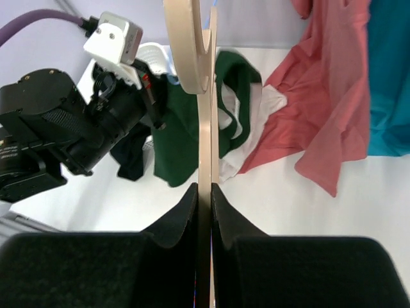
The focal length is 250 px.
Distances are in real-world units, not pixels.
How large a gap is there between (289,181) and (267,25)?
1.518ft

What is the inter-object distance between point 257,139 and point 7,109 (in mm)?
513

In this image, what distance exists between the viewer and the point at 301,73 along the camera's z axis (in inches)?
27.46

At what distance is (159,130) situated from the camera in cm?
39.1

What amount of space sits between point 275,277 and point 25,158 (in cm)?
30.9

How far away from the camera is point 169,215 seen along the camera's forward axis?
93mm

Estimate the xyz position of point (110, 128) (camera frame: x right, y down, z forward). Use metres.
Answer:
(-0.116, -0.032, 0.299)

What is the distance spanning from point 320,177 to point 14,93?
437mm

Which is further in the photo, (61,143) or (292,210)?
(292,210)

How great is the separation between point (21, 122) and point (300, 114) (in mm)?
590

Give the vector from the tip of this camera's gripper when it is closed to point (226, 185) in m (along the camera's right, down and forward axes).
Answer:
(0.049, 0.059, 0.495)

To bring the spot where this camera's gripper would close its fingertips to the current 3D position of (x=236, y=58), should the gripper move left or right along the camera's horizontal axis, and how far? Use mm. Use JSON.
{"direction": "right", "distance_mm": 48}

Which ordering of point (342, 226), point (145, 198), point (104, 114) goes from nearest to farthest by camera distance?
point (104, 114) → point (342, 226) → point (145, 198)

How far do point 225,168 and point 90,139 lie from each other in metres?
0.426

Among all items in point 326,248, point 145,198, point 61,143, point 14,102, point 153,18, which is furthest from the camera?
point 153,18

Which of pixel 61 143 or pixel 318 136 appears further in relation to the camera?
pixel 318 136

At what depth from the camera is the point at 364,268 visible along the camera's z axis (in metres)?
0.032

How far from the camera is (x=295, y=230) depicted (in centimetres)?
56.6

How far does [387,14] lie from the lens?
45.7cm

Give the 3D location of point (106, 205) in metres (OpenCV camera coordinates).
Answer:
(-0.287, 0.143, 0.707)

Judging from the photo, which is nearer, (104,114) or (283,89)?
(104,114)

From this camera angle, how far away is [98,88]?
31.6cm

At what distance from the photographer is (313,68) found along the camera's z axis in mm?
672

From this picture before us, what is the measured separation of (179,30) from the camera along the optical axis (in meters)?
0.080

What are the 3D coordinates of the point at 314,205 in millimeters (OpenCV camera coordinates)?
(246, 117, 575)

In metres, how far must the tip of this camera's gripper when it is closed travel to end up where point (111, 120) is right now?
0.196

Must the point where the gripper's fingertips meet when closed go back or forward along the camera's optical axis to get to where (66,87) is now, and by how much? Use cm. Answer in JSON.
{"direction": "forward", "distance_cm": 8.1}
